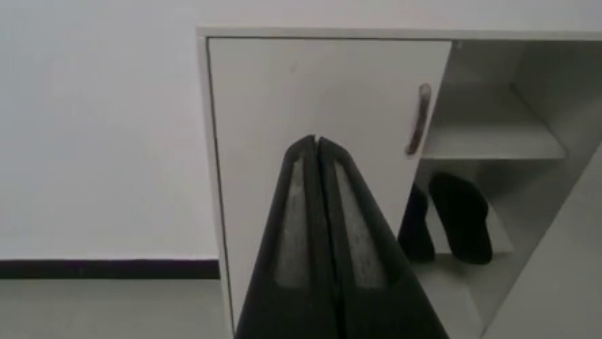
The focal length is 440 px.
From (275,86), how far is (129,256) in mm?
700

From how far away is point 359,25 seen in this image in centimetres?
40.5

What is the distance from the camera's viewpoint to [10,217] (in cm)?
87.5

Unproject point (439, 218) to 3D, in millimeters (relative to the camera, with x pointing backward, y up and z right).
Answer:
(-788, -86, 240)

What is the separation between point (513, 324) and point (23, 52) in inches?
35.08

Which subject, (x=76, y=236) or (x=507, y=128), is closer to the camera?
(x=507, y=128)

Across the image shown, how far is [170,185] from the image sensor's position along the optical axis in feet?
2.770

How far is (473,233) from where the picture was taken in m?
0.742

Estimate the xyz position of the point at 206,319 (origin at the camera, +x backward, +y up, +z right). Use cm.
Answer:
(-94.8, -32.2, -20.4)

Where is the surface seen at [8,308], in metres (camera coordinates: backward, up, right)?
(-0.940, -0.304, -0.638)

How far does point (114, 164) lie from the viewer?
2.645 ft

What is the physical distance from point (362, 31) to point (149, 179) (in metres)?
0.567

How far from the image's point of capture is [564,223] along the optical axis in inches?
23.70

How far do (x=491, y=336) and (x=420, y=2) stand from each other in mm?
596

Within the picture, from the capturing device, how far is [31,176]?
81.3 cm

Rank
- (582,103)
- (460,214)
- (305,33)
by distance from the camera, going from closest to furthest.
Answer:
(305,33), (582,103), (460,214)

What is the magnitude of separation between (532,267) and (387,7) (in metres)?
0.449

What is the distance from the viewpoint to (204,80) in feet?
1.332

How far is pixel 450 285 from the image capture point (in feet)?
2.992

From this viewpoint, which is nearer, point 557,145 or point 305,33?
point 305,33

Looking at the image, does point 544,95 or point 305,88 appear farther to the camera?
point 544,95

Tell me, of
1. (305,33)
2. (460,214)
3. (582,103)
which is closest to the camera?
(305,33)

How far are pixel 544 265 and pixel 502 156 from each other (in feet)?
0.608
